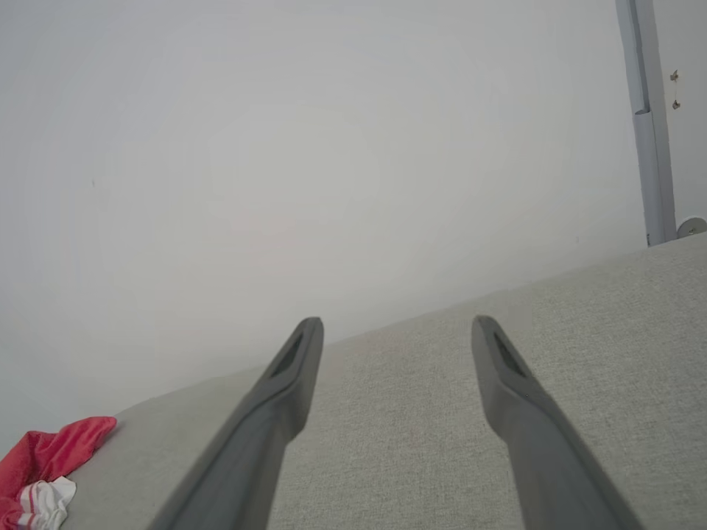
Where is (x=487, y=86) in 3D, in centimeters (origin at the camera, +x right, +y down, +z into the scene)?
(17.0, -22.7, 44.5)

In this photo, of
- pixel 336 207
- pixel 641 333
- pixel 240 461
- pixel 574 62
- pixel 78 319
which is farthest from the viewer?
pixel 78 319

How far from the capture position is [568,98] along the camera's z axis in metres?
0.435

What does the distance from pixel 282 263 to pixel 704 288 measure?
53.4 centimetres

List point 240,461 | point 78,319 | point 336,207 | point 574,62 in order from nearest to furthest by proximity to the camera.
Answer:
point 240,461
point 574,62
point 336,207
point 78,319

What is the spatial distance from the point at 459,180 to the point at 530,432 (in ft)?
1.562

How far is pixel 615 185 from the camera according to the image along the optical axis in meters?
0.466

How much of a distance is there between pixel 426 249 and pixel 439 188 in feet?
0.324

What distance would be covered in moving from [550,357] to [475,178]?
0.950 ft

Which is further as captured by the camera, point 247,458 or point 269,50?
point 269,50

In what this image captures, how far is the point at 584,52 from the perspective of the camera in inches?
16.15

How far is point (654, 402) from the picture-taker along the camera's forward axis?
216mm

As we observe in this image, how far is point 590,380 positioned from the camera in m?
0.251

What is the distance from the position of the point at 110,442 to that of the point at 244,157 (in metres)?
0.476

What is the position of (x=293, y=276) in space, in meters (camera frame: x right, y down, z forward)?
(-0.099, 0.019, 0.622)

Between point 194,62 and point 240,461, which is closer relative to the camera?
point 240,461

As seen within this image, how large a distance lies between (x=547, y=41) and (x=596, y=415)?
1.383ft

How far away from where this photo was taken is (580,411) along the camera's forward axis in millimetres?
236

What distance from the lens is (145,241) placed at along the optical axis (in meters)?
0.639

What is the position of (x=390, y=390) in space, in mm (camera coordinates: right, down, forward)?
(36, 120, 346)

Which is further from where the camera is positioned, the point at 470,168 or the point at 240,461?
the point at 470,168

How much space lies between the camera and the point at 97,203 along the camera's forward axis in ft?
2.038

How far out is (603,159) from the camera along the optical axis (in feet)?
1.494
